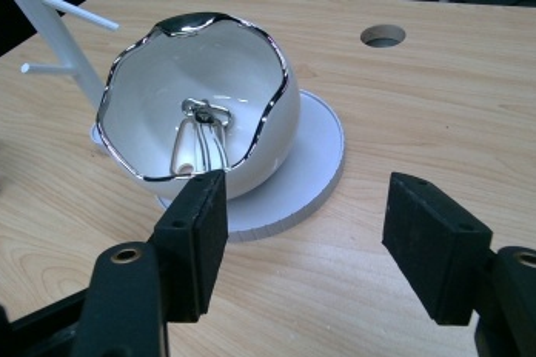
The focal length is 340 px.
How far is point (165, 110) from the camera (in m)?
0.280
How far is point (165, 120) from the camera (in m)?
0.281
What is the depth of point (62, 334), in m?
0.064
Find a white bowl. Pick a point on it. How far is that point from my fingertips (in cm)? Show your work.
Where the fingertips would meet: at (306, 204), depth ≈ 11.2 cm
White bowl: at (197, 116), depth ≈ 26.9 cm
Ahead = object depth − fingertip depth = 26.9 − 11.2 = 15.7 cm
Right of the fingertips ≈ -7.4 cm
Down from the fingertips ≈ -6.1 cm
Total distance = √(ahead² + right² + down²) = √(15.7² + (-7.4)² + (-6.1)²) = 18.4 cm
